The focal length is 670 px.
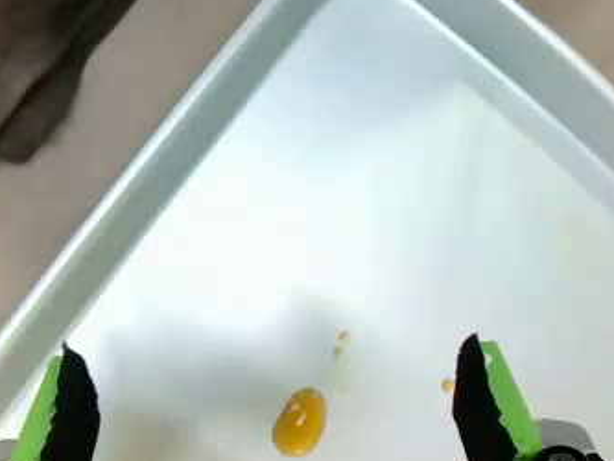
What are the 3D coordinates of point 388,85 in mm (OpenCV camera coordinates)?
(33, -58, 268)

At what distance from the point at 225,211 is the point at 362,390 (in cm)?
8.7

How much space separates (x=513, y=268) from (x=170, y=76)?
160mm

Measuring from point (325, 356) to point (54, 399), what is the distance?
14.0 cm

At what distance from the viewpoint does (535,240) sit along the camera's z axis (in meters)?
0.28

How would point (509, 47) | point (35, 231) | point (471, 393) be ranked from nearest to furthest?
1. point (471, 393)
2. point (35, 231)
3. point (509, 47)

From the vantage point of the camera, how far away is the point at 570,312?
279mm

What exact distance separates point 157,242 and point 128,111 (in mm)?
51

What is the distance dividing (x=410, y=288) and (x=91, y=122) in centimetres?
13.9

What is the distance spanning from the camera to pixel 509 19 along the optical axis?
0.26 metres

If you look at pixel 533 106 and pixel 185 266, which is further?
pixel 533 106

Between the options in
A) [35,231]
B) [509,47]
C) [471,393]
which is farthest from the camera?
[509,47]

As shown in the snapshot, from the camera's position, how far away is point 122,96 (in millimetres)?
246

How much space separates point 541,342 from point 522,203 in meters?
0.06

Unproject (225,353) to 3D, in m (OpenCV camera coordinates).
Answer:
(-0.029, 0.046, 0.246)

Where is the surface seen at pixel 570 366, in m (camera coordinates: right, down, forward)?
(0.115, 0.061, 0.278)

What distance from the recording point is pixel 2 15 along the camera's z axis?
0.717 ft

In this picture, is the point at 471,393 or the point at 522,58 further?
the point at 522,58

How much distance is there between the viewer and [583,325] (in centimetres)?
28.0

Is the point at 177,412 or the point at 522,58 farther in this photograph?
the point at 522,58

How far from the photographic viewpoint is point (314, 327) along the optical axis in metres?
0.26

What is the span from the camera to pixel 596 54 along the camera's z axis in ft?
0.96

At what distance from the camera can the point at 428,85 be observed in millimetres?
272
